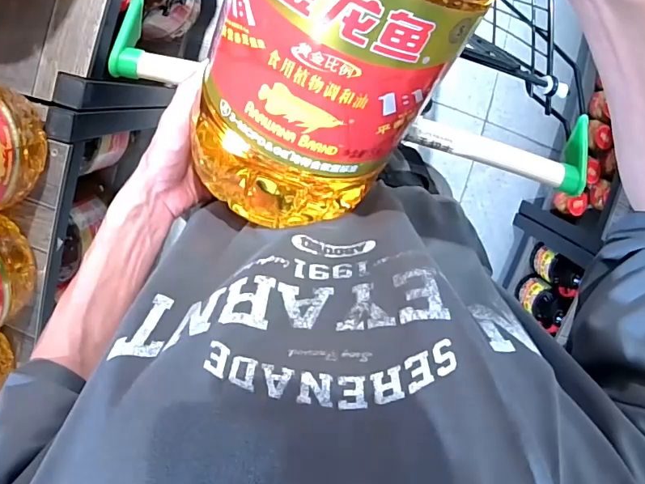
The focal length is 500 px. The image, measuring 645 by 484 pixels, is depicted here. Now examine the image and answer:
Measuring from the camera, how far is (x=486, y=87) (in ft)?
4.53

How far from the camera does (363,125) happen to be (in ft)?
0.96

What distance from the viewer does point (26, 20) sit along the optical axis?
0.49 meters

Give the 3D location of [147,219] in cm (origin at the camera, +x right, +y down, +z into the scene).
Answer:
(-14.2, -1.8, 38.8)

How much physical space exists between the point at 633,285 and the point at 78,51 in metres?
0.59

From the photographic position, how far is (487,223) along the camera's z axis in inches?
58.40

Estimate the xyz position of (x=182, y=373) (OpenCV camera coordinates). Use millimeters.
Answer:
(-66, 65, 229)

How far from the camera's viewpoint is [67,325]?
367mm

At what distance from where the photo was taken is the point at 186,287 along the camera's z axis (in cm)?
33.0

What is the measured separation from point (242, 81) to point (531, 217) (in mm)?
1313

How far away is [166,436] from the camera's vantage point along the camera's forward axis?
19.3 centimetres

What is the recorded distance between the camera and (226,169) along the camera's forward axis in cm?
36.8

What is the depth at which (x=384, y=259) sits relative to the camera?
320 mm

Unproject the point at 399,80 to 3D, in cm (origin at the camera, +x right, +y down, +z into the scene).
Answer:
(4.6, -8.9, 26.9)

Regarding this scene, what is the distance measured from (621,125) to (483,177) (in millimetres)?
1281
